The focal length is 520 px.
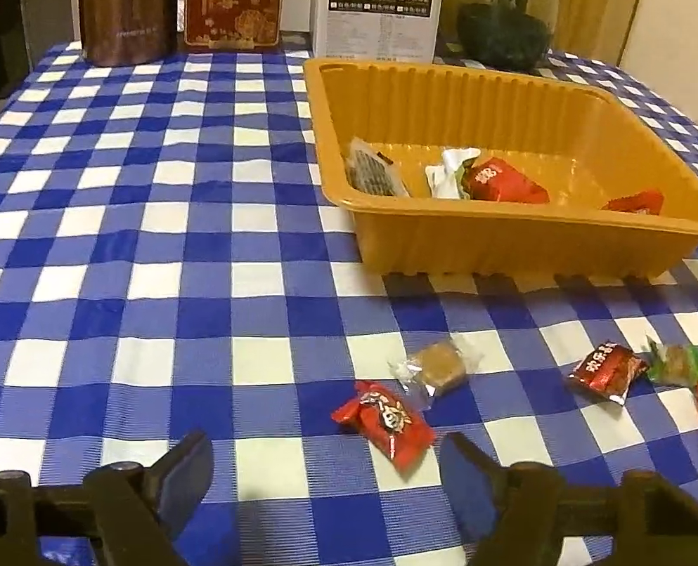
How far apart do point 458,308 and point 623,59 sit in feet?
2.42

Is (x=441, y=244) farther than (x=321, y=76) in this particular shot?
No

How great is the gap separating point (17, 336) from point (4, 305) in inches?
1.08

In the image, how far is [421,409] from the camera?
22.6 centimetres

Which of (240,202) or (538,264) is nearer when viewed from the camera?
(538,264)

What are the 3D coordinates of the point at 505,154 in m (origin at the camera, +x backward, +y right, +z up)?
(-0.427, 0.134, 0.110)

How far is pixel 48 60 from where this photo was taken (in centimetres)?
51.1

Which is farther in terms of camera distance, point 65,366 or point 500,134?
point 500,134

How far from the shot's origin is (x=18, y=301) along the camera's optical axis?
0.790 ft

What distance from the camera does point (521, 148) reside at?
0.43 metres

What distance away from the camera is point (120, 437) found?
0.638 ft

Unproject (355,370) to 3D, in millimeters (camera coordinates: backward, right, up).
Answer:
(-241, 3, -40)

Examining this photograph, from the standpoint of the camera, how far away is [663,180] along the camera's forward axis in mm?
339

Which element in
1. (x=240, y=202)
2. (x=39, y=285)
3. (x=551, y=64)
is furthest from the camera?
(x=551, y=64)

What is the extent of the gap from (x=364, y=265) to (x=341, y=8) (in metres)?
0.35

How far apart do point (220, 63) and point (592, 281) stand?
0.43 metres

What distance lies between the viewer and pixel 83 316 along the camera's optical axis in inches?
9.45

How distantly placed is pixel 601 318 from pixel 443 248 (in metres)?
0.11

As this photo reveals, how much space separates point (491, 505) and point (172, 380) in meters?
0.17

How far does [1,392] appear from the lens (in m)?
0.20

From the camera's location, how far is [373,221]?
25.6cm

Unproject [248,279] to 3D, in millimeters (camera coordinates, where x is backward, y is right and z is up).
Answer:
(-277, -54, 2)

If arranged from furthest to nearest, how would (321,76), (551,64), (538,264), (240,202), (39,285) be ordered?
(551,64) > (321,76) > (240,202) > (538,264) > (39,285)
